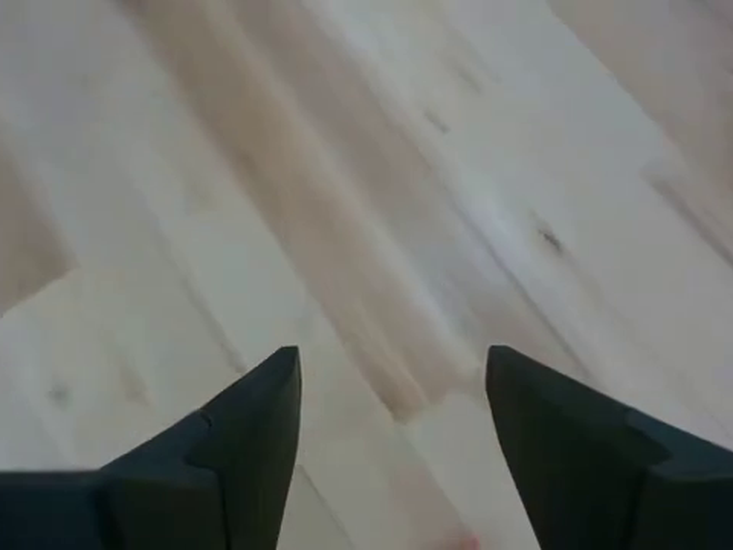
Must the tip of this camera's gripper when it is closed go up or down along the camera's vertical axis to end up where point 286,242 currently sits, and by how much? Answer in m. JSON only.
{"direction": "up", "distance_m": 0.035}

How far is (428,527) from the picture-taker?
0.20 meters

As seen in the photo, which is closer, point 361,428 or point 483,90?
point 361,428

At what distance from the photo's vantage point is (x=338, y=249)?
22.8 cm

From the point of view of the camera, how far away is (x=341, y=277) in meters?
0.23

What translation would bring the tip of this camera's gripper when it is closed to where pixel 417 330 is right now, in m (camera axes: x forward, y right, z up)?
(0.110, 0.016, -0.005)

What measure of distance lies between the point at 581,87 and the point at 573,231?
0.07 m

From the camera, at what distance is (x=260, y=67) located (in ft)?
0.82

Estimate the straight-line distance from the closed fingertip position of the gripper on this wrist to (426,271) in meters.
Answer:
0.12

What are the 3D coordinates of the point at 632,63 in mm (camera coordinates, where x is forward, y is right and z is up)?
(239, 126, 100)

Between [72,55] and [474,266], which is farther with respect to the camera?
[72,55]

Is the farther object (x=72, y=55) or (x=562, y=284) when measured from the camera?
(x=72, y=55)

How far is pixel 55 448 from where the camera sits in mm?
217

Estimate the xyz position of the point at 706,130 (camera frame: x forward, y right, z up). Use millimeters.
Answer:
(231, 155, 66)

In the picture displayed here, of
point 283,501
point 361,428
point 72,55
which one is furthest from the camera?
point 72,55

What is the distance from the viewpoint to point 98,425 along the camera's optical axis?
218 millimetres

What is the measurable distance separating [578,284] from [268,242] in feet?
0.46

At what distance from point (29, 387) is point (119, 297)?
0.06 m

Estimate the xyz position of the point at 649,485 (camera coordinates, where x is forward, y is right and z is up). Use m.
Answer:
(0.058, 0.033, -0.024)

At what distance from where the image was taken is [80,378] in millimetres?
222

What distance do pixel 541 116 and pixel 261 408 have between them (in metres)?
0.21

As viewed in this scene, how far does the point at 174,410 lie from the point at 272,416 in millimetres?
161

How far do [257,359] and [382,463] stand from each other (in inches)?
2.78

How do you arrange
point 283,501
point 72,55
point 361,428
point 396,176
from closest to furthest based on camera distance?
point 283,501 → point 361,428 → point 396,176 → point 72,55

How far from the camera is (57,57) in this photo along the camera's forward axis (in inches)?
10.08

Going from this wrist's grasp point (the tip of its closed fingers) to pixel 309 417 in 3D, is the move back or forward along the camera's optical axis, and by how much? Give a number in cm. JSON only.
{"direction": "forward", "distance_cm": 10.5}

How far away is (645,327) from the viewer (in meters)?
0.21
